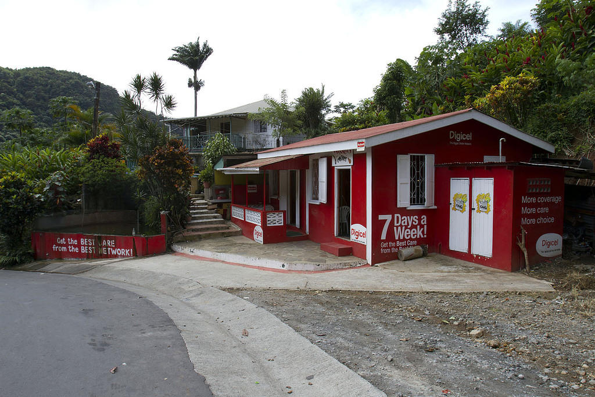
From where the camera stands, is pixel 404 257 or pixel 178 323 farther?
pixel 404 257

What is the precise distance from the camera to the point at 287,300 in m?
6.73

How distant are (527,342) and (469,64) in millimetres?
17522

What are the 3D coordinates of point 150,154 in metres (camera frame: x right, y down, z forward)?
(-5.26, -1.56, 13.76)

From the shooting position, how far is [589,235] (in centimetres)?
904

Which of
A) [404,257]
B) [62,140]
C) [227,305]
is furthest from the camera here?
[62,140]

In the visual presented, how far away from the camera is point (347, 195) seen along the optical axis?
11945 mm

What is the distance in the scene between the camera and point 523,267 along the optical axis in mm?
7844

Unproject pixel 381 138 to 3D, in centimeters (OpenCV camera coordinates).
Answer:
(183, -132, 838)

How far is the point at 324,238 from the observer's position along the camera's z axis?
11.3m

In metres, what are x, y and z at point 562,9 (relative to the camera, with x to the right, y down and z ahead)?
(10.76, -7.70, 15.59)

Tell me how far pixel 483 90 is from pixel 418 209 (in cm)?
952

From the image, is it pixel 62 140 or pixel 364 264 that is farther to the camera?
pixel 62 140

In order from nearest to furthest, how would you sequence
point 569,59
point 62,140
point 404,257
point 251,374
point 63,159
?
point 251,374, point 404,257, point 569,59, point 63,159, point 62,140

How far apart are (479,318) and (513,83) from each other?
370 inches

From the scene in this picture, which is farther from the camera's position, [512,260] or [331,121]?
[331,121]

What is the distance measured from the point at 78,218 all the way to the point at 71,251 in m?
1.36

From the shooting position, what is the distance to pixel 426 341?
15.6ft

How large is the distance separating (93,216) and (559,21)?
1952 centimetres

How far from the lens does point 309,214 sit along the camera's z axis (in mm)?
12227

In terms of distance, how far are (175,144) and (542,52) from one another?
14154mm

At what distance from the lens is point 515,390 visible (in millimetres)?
3555

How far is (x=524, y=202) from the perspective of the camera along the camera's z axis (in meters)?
7.73
